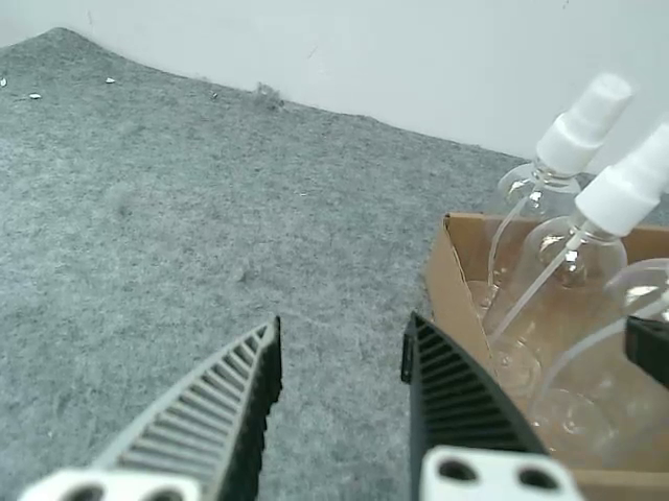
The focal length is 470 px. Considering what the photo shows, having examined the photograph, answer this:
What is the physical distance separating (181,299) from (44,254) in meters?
0.093

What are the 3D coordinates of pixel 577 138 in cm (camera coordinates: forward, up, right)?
(19.8, 4.8, 10.2)

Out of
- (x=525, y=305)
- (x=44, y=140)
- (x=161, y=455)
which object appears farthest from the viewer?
(x=44, y=140)

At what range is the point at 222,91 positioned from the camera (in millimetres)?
481

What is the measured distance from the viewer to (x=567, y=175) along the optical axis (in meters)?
0.212

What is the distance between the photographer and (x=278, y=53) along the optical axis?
0.457 metres

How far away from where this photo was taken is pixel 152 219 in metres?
0.323

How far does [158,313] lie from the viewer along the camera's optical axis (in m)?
0.265

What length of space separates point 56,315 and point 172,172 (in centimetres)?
14.9

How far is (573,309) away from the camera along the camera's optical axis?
0.211 meters

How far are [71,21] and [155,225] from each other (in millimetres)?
326

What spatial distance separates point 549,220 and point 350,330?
0.122 metres

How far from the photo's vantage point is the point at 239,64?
0.474 metres

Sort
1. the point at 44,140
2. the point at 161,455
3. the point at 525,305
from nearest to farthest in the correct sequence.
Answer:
the point at 161,455
the point at 525,305
the point at 44,140

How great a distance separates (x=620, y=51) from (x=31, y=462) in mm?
471

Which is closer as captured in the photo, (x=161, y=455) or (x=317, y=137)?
(x=161, y=455)

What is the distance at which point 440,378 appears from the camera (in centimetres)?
10.2

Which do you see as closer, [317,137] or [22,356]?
[22,356]

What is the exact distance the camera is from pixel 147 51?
49.4cm

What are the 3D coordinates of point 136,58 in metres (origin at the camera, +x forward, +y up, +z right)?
(0.502, 0.207, -0.209)

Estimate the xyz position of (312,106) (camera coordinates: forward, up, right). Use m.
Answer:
(0.479, 0.149, -0.022)

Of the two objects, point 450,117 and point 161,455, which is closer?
point 161,455
